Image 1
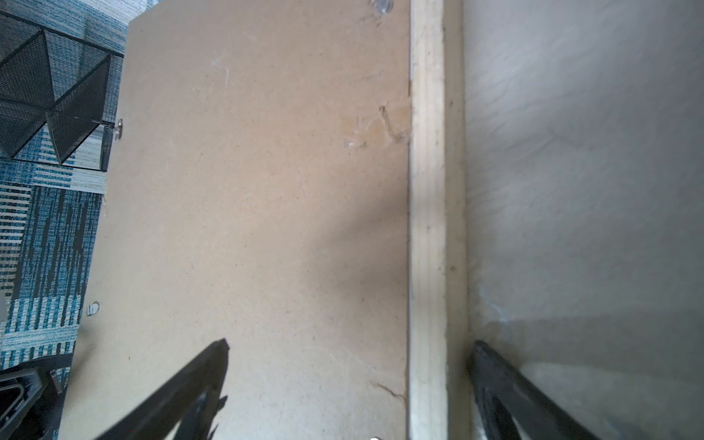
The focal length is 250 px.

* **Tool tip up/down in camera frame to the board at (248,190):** Up.
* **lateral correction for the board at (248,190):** Left.
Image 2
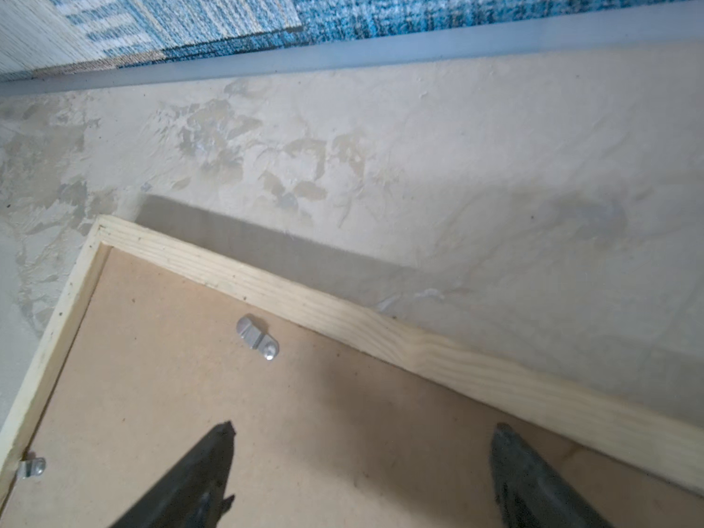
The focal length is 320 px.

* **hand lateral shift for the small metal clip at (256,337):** Left 1.8 inches.
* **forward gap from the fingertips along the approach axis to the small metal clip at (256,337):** 2.2 inches.
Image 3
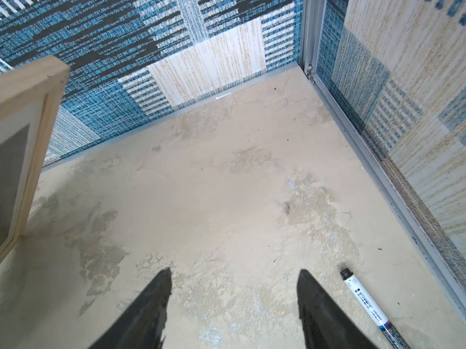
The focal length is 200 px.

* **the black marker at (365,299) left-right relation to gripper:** Right.
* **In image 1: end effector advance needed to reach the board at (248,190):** 3.5 inches.
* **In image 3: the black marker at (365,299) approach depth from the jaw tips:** 3.6 inches.
